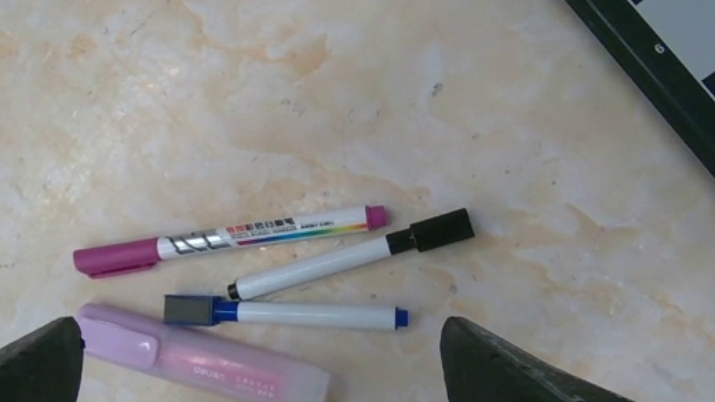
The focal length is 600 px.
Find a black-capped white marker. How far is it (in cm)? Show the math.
Pixel: (340, 259)
Opposite edges: (230, 297), (468, 222)
Size in the image = sqrt((468 - 230)^2 + (297 - 222)^2) = 250 px
Real size ≈ 10.3 cm
Depth = focal length * real size / size in the image = 600 * 10.3 / 250 = 24.7 cm
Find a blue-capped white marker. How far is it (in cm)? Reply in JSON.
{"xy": [284, 313], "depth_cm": 25.2}
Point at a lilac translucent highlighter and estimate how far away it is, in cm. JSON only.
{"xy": [204, 358], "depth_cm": 25.4}
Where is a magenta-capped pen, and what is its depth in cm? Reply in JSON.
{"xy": [230, 244], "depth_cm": 25.9}
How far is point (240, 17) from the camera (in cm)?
27.0
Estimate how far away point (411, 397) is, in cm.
24.7
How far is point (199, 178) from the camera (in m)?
0.272
